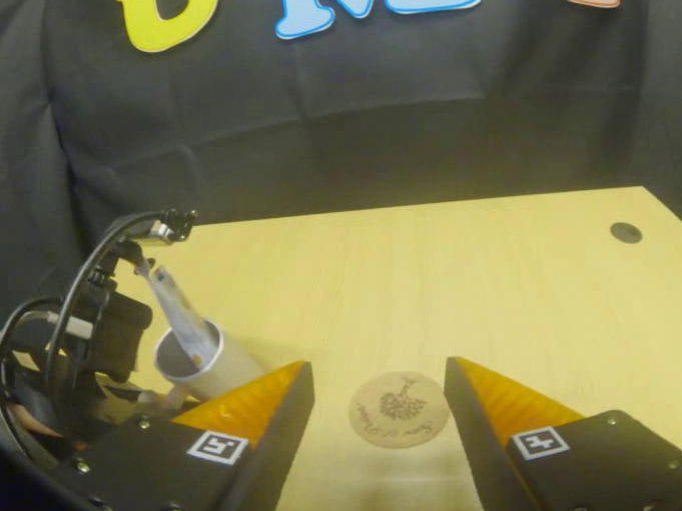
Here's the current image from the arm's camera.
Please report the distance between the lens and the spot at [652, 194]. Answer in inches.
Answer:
16.6 inches.
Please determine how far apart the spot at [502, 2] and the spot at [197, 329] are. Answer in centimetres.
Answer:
62.3 centimetres.
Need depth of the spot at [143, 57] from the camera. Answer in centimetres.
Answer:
48.8 centimetres.
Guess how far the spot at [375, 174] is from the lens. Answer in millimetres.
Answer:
586 millimetres.
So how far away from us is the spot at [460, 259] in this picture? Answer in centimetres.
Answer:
41.3 centimetres.
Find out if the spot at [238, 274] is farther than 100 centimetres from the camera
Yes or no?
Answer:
No.
